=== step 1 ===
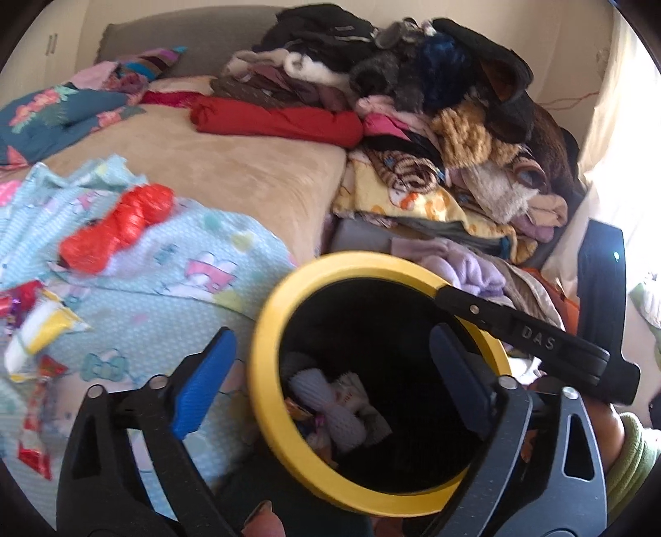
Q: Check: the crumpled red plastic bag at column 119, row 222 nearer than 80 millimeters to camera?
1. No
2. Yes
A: 1.
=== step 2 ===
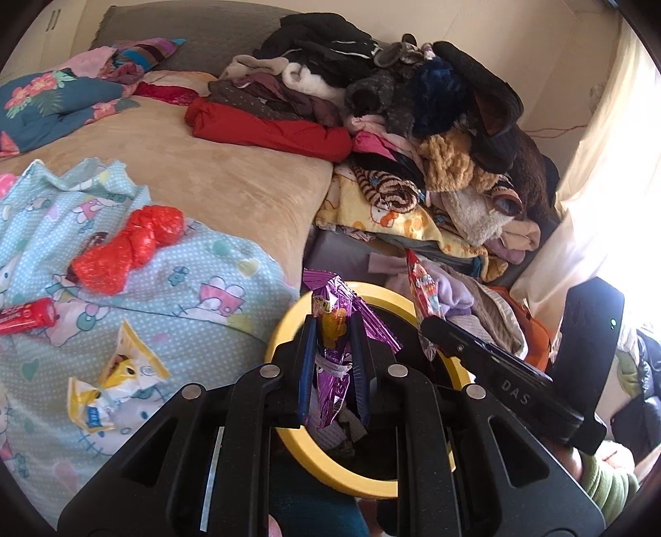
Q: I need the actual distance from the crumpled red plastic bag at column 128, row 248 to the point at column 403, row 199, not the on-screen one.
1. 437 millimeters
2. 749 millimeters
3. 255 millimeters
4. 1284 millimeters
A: 2.
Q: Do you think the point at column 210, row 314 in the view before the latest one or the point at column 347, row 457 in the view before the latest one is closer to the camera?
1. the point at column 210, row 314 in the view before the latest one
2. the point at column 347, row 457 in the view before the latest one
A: 1.
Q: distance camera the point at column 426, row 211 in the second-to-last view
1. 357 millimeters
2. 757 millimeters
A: 2.
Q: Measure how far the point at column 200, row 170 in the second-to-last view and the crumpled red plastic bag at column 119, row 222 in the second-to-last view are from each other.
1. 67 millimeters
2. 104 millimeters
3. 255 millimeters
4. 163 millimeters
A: 3.
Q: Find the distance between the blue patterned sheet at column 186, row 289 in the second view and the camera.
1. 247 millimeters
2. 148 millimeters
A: 1.
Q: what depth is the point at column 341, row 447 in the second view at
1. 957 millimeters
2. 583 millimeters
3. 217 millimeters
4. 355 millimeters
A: 4.
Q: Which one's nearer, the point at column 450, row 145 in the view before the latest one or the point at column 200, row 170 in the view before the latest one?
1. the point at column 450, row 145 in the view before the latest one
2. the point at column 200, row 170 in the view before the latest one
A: 2.
